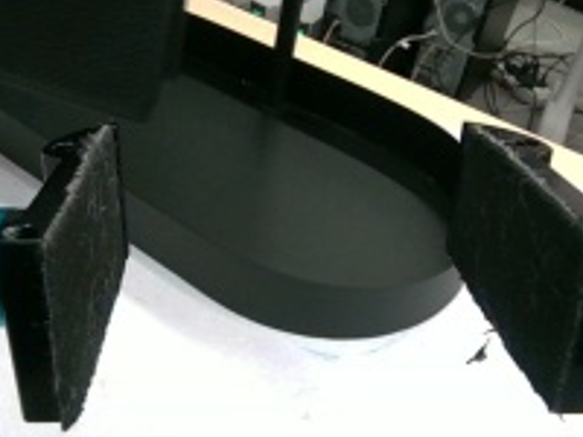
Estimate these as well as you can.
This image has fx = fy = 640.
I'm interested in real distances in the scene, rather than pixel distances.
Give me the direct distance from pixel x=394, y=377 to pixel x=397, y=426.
~2.1 centimeters
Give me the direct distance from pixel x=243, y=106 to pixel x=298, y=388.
~19.8 centimeters
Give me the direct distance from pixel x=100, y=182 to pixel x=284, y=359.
~15.9 centimeters
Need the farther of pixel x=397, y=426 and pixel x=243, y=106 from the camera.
The more distant is pixel x=243, y=106.
